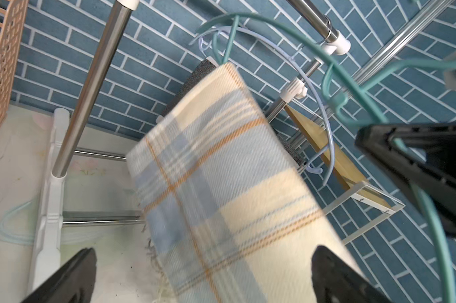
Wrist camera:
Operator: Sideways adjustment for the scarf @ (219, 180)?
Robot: 0.016 m right.
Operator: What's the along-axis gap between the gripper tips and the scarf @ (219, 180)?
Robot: 0.117 m.
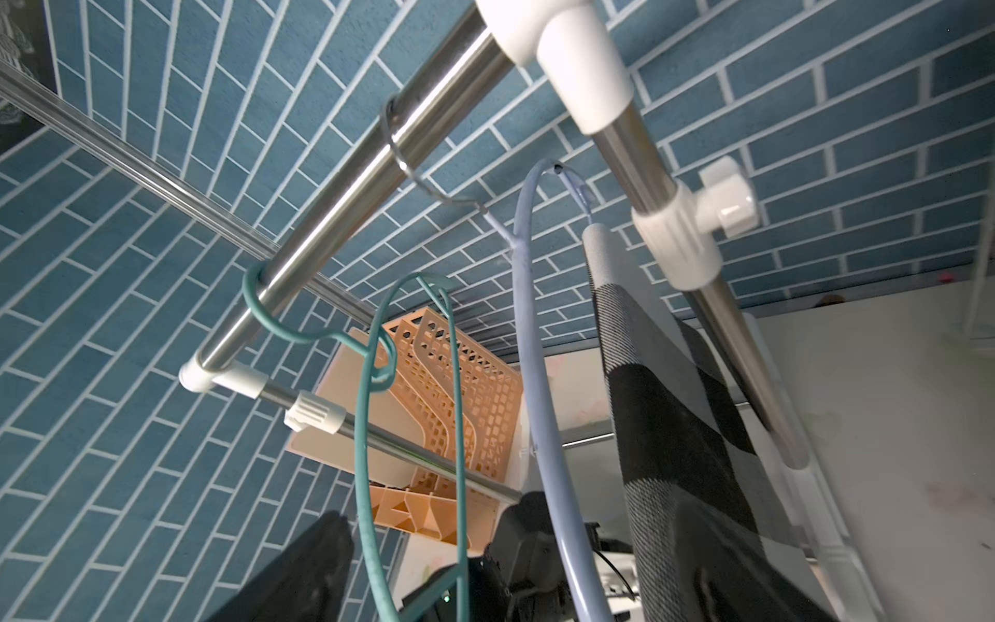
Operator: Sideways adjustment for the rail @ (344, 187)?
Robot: 0.085 m left.
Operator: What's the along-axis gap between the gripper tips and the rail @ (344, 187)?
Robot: 0.131 m.
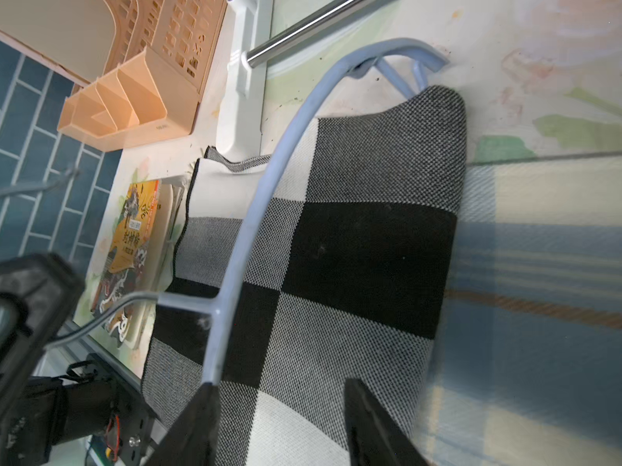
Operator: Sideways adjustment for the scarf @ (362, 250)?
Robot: 0.065 m right.
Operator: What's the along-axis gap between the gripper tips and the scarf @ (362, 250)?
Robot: 0.113 m.
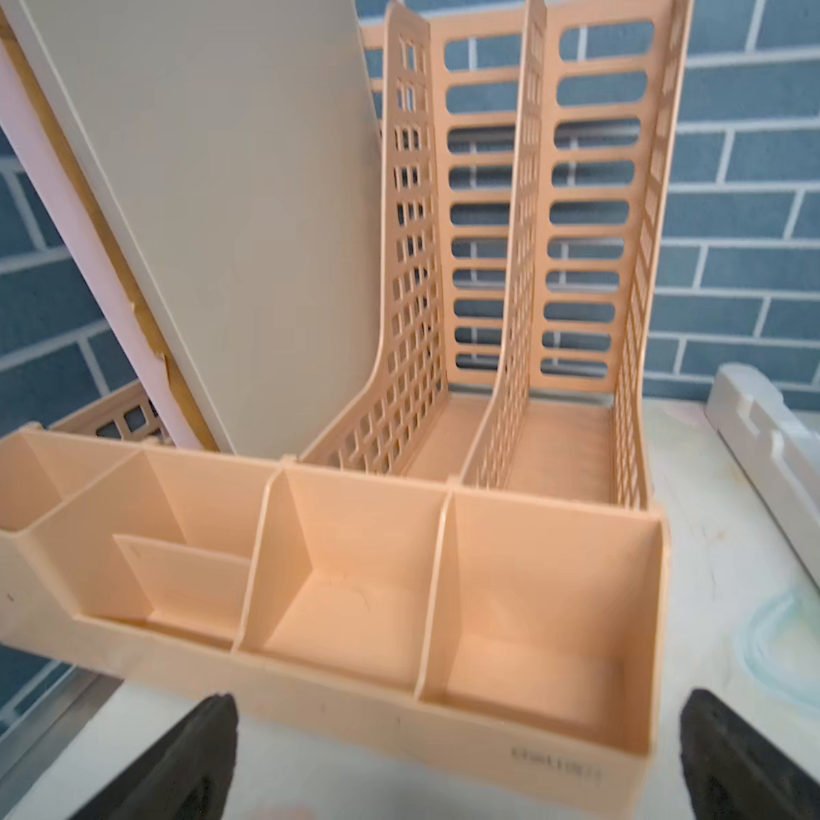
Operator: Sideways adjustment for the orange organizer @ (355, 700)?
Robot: 0.038 m left.
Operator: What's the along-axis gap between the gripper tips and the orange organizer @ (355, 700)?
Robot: 0.049 m.
